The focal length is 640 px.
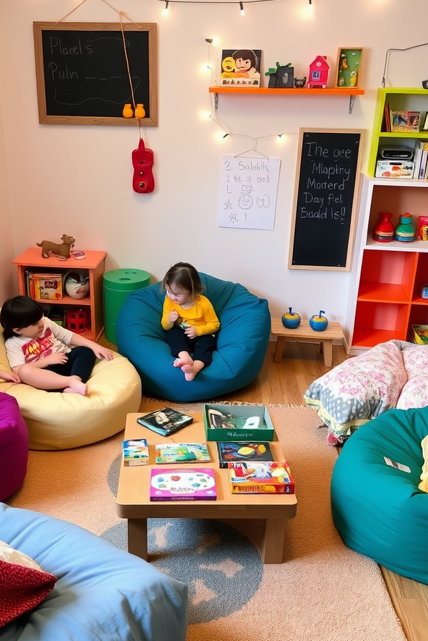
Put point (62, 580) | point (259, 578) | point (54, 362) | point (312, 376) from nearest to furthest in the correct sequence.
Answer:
point (62, 580) < point (259, 578) < point (54, 362) < point (312, 376)

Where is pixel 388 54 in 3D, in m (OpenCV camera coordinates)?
(1.03, -1.58, 3.82)

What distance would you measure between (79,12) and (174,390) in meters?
2.36

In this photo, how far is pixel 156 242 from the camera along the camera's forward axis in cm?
432

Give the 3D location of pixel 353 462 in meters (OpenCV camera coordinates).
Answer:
(0.55, 0.56, 2.61)

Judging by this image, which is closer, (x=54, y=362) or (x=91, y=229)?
(x=54, y=362)

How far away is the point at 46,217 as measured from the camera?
430 centimetres

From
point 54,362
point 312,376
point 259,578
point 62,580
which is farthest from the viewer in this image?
point 312,376

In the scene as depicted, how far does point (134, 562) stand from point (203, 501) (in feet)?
1.18

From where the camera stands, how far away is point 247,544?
8.61ft

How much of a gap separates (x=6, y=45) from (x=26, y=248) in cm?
132

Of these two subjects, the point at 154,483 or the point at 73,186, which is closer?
the point at 154,483

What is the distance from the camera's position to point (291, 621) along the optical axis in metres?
2.27

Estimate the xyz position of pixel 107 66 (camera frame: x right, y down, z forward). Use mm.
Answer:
(-660, -1577, 3907)

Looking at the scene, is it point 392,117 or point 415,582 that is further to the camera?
point 392,117

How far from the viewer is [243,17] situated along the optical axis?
378 centimetres

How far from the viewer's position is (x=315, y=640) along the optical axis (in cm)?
220

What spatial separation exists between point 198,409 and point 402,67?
235 centimetres

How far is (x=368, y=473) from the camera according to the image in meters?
2.51

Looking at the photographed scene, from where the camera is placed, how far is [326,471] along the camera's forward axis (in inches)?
122

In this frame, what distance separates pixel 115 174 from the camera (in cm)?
415

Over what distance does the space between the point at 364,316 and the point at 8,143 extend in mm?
2642

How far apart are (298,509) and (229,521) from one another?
1.02ft
